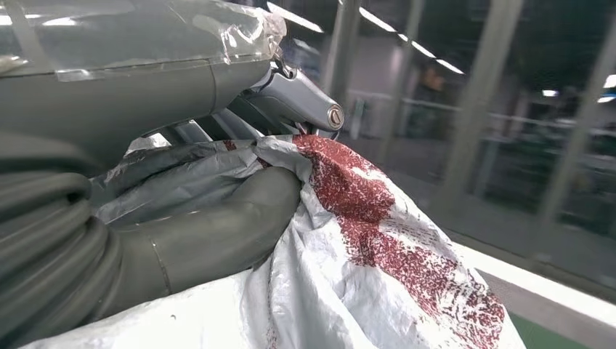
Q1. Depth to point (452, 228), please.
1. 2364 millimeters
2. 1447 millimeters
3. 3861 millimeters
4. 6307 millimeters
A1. 1

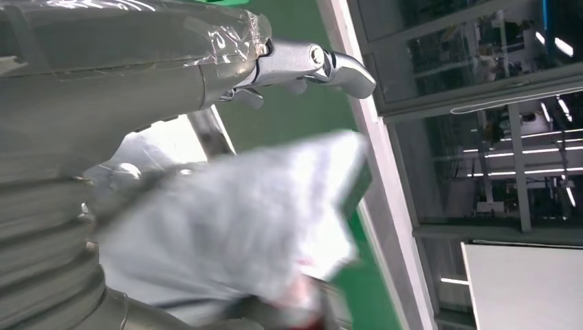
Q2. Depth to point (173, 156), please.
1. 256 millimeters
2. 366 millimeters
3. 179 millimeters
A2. 1

